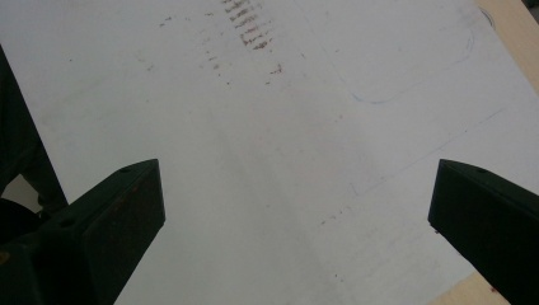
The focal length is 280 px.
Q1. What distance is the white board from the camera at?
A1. 285 mm

